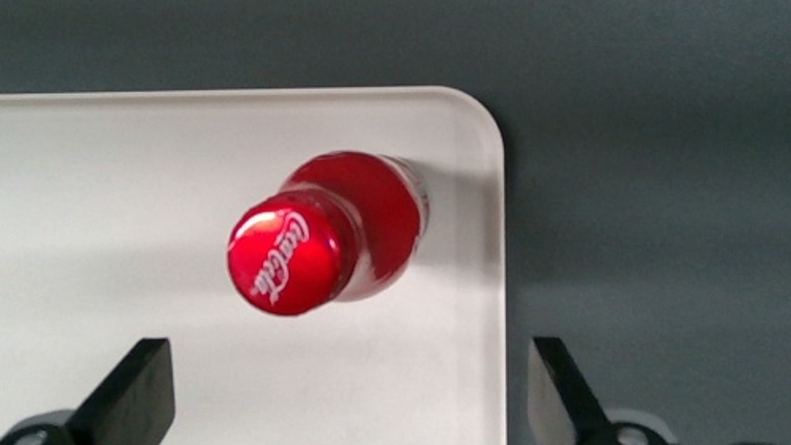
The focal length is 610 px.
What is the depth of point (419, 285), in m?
0.31
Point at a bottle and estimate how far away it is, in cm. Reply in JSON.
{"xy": [338, 233], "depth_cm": 16.1}
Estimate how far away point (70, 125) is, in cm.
33.7
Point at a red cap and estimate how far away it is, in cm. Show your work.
Location: (292, 249)
Edge pixels: (233, 282), (351, 223)
Apparent size = √((351 - 233)² + (282 - 223)²) = 132 px
Actual size ≈ 3.5 cm
Depth = focal length · actual size / apparent size = 610 · 3.5 / 132 = 16.2 cm
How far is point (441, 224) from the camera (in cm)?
31.4
